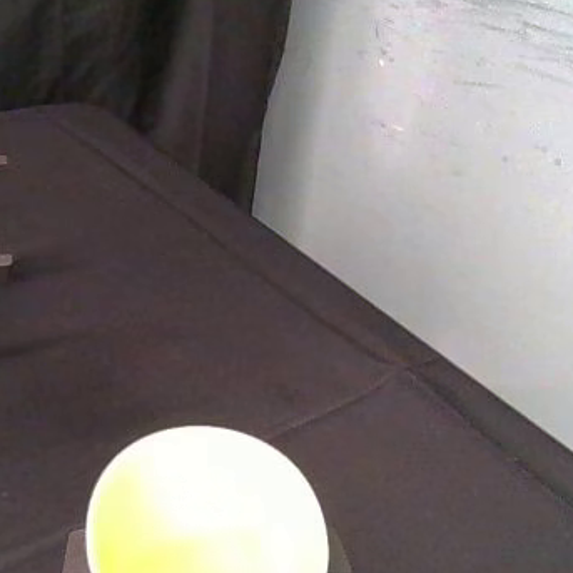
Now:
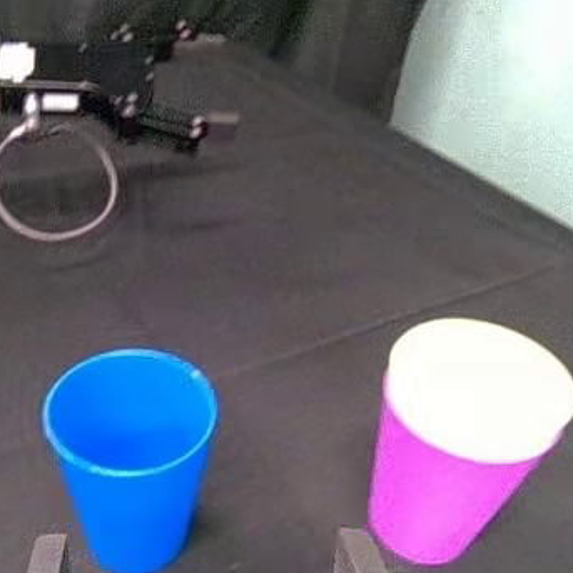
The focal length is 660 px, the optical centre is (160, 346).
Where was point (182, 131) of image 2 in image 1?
out of view
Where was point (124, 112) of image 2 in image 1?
out of view
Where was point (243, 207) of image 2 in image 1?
[61, 323]
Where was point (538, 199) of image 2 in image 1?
[409, 260]
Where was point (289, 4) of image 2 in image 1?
[147, 64]
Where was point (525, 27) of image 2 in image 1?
[382, 88]
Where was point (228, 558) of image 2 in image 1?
out of view
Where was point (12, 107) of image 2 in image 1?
out of view
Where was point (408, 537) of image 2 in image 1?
out of view
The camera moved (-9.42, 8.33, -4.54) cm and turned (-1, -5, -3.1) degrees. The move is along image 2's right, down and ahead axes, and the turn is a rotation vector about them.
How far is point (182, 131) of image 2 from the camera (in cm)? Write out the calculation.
Same point in image 1: out of view, so can't triangulate
Depth by eye ≈ 39.7 cm
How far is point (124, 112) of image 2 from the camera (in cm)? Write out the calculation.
Same point in image 1: out of view, so can't triangulate
Depth by eye ≈ 39.4 cm
